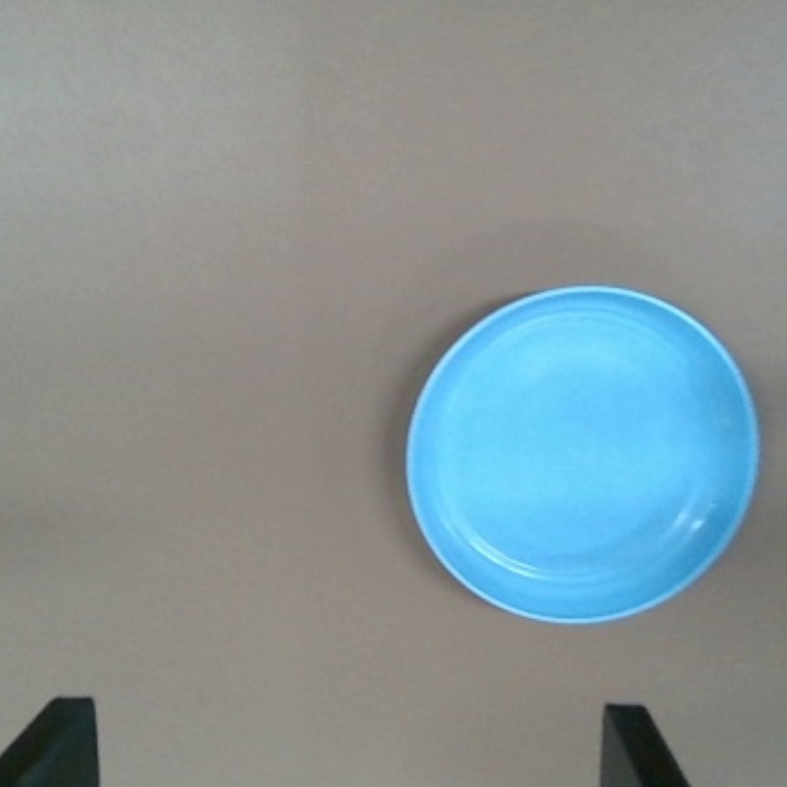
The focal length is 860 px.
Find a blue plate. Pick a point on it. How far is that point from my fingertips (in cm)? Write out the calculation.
Where the fingertips would meet: at (357, 719), depth: about 16.4 cm
Blue plate: at (581, 435), depth: about 49.4 cm
Ahead = object depth - fingertip depth = 49.4 - 16.4 = 33.0 cm
Right of the fingertips: about 10.7 cm
Down from the fingertips: about -4.3 cm
Total distance = sqrt(ahead^2 + right^2 + down^2) = sqrt(33.0^2 + 10.7^2 + (-4.3)^2) = 35.0 cm
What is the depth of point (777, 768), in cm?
54.4
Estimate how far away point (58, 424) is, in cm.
49.8
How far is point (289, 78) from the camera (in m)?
0.459
